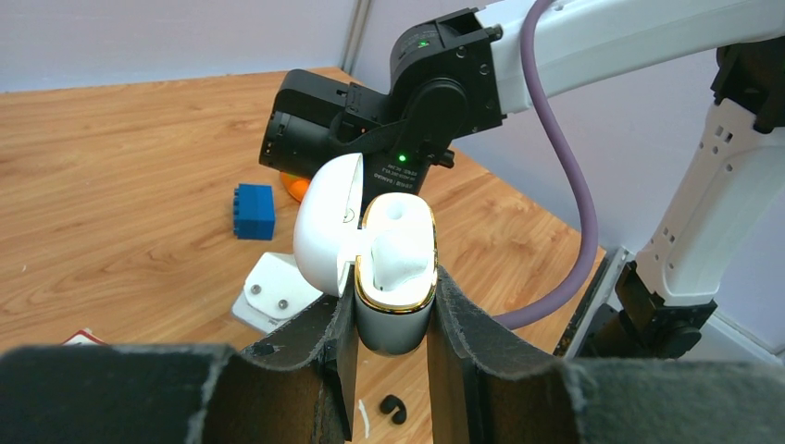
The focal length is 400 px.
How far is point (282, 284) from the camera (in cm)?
24.6
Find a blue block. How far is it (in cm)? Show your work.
Location: (255, 208)
Endpoints: (233, 212), (274, 212)
Size in the image = 274 − 233 = 41 px
Actual size ≈ 4.3 cm
Distance from the camera = focal length × actual size / size in the image = 400 × 4.3 / 41 = 42.0 cm
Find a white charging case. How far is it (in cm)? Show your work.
Location: (385, 244)
Endpoints: (311, 181), (429, 310)
Size in the image = √((429 − 311)² + (310 − 181)²) = 175 px
Actual size ≈ 4.7 cm
Distance from the camera = focal length × actual size / size in the image = 400 × 4.7 / 175 = 10.7 cm
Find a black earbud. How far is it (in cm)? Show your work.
Location: (391, 402)
Endpoints: (384, 399), (406, 419)
Size in the image = √((406 − 384)² + (419 − 399)²) = 30 px
Actual size ≈ 2.6 cm
Distance from the camera = focal length × actual size / size in the image = 400 × 2.6 / 30 = 34.7 cm
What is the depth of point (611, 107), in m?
0.675
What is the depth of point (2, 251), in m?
0.352
